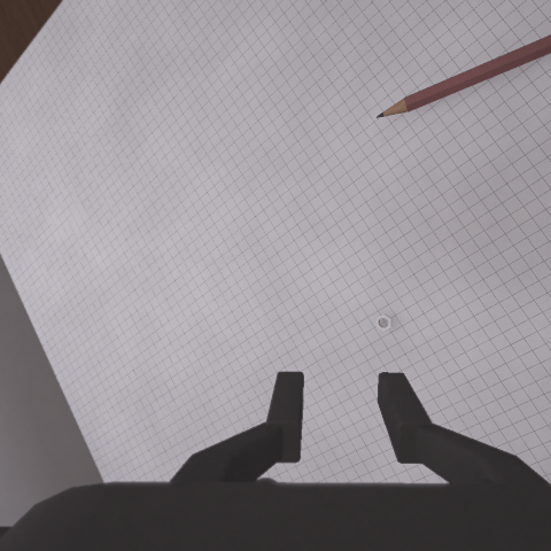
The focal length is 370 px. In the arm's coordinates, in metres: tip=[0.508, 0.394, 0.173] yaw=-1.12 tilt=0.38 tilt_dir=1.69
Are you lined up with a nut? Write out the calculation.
Nut: pixel (388, 318)
Spot straight below the gripper: (392, 328)
Offset right in the picture ≈ -0.002 m
Offset up in the picture ≈ 0.008 m
Picture right, in the arm's axes = (cos(yaw), sin(yaw)) = (cos(-1.12), sin(-1.12)) = (0.436, -0.900)
Picture up, in the arm's axes = (-sin(yaw), cos(yaw)) = (0.900, 0.436)
Move = offset right * picture right + offset up * picture up = -0.002 * (0.436, -0.900) + 0.008 * (0.900, 0.436) = (0.006, 0.005) m
Goal = tip + move = (0.508, 0.394) + (0.006, 0.005) = (0.514, 0.399) m
Distance to move = sqrt(0.006^2 + 0.005^2) = 0.008 m
Lined up (within 0.02 m)? 0.008 < 0.02, so yes
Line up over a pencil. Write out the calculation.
Pencil: pixel (489, 69)
Spot straight below the gripper: (392, 328)
Offset right in the picture ≈ 0.053 m
Offset up in the picture ≈ 0.155 m
Picture right, in the arm's axes = (cos(yaw), sin(yaw)) = (cos(-1.12), sin(-1.12)) = (0.436, -0.900)
Picture up, in the arm's axes = (-sin(yaw), cos(yaw)) = (0.900, 0.436)
Move = offset right * picture right + offset up * picture up = 0.053 * (0.436, -0.900) + 0.155 * (0.900, 0.436) = (0.163, 0.020) m
Goal = tip + move = (0.508, 0.394) + (0.163, 0.020) = (0.671, 0.414) m
Distance to move = sqrt(0.163^2 + 0.020^2) = 0.164 m
Lined up already (within 0.02 m)? 0.164 >= 0.02, so no
